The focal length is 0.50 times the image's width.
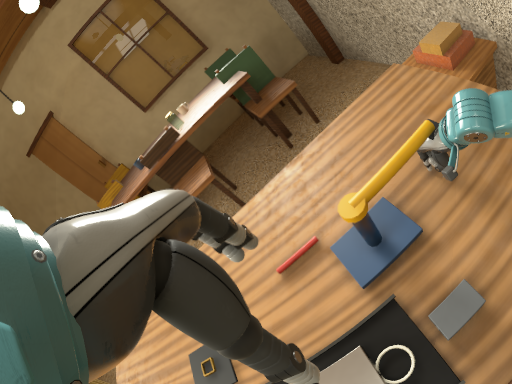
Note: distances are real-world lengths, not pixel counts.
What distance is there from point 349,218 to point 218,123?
11.627 feet

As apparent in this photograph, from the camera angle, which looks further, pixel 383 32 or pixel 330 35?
pixel 330 35

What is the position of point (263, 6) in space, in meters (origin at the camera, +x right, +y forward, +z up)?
(0.108, 2.993, 2.663)

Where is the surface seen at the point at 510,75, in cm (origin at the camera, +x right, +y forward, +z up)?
(166.4, 93.8, 76.2)

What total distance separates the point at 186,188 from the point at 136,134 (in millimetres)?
1820

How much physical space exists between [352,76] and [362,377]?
2756 millimetres

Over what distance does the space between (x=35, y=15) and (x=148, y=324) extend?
4.008 m

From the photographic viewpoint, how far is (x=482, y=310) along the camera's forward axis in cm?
27.8

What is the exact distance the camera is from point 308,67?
3.249 m

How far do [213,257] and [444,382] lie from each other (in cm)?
74.6

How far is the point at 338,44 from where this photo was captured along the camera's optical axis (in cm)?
260.2

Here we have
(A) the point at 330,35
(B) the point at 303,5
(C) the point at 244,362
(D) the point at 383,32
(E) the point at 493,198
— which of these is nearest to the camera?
(C) the point at 244,362

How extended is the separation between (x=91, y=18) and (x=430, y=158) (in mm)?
3792

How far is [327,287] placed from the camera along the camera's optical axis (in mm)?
520

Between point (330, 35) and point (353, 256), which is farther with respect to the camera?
point (330, 35)

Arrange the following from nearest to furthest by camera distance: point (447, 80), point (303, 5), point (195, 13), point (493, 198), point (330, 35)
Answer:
point (493, 198), point (447, 80), point (303, 5), point (330, 35), point (195, 13)

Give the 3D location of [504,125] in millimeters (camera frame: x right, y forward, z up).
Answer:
(336, 220, 90)

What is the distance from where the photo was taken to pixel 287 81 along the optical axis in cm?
212.6

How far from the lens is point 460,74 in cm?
95.7

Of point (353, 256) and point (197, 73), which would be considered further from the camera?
point (197, 73)

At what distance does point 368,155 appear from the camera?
0.653m

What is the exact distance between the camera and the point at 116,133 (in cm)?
324.1

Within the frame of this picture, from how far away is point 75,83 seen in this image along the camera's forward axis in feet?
8.773
